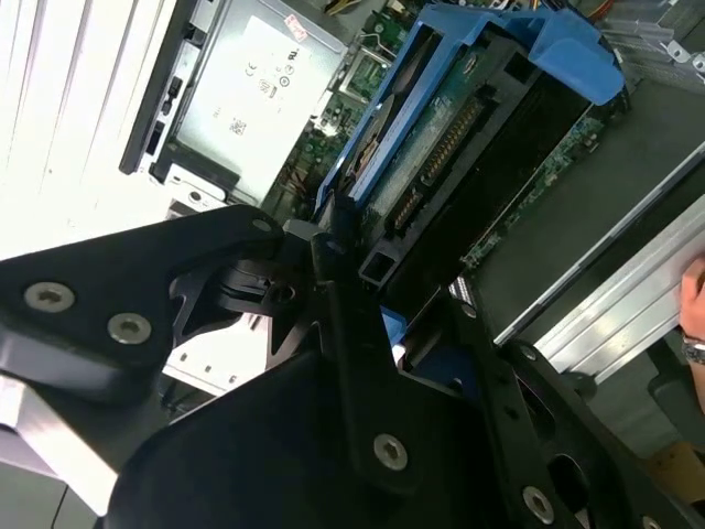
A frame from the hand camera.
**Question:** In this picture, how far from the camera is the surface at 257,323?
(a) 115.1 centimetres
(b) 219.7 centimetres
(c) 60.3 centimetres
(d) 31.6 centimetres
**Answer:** (c) 60.3 centimetres

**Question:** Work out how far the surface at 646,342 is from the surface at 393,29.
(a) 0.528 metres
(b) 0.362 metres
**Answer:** (a) 0.528 metres

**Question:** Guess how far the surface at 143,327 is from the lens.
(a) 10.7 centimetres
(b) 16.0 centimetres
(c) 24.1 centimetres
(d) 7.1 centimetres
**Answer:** (d) 7.1 centimetres

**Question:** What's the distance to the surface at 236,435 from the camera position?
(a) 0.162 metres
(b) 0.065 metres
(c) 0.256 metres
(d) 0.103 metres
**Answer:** (b) 0.065 metres

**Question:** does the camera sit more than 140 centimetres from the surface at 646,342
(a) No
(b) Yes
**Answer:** (a) No

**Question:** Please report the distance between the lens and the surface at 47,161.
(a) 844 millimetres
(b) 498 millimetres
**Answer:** (b) 498 millimetres

